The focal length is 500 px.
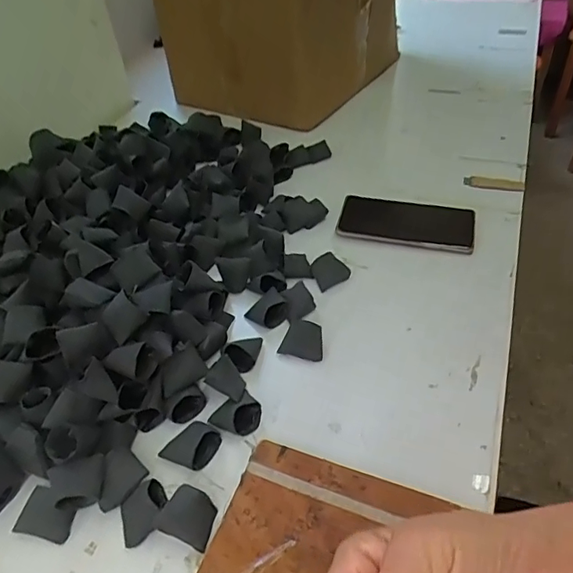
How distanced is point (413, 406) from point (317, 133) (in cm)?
47.1

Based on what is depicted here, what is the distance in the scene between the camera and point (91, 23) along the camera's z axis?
87.1 centimetres

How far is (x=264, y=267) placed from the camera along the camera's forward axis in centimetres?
57.2

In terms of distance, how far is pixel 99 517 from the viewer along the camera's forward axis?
1.281 ft

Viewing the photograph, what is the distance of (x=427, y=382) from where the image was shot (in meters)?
0.468

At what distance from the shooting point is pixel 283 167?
72.6 cm

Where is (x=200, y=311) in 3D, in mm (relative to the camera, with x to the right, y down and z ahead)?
(-84, 25, 492)

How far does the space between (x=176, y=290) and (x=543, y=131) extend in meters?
1.955

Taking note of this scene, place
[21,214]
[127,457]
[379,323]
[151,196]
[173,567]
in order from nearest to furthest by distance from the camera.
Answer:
[173,567] < [127,457] < [379,323] < [21,214] < [151,196]

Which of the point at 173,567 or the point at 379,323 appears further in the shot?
the point at 379,323

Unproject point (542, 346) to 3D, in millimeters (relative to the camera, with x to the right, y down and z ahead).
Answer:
(703, 165, 1386)

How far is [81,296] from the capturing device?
1.531 ft

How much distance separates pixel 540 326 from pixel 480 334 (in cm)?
103.3

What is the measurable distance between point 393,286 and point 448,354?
10.7 centimetres

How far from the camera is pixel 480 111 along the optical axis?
0.820m

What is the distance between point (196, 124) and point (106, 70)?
0.313 m

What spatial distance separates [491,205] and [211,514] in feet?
1.610

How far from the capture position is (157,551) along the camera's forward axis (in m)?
0.370

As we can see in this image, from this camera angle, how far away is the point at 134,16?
1197mm

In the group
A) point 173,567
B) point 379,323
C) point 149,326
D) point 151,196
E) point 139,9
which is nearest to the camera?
point 173,567

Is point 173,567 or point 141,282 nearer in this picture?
point 173,567

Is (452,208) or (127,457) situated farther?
(452,208)

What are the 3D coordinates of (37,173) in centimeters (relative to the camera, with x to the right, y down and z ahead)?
(-30.0, -13.6, 60.7)
